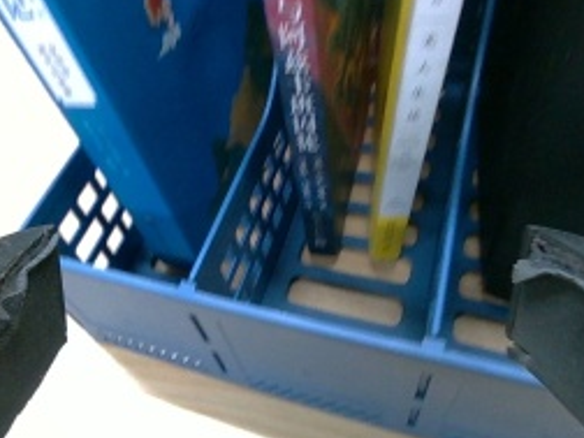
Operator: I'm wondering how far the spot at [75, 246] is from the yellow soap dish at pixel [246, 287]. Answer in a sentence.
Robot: I can't find the yellow soap dish in this picture.
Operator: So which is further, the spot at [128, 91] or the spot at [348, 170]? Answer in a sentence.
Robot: The spot at [348, 170] lies farther out.
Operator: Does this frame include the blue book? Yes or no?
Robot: Yes.
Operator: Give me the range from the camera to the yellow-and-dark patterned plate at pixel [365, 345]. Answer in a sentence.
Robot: This photo doesn't show any yellow-and-dark patterned plate.
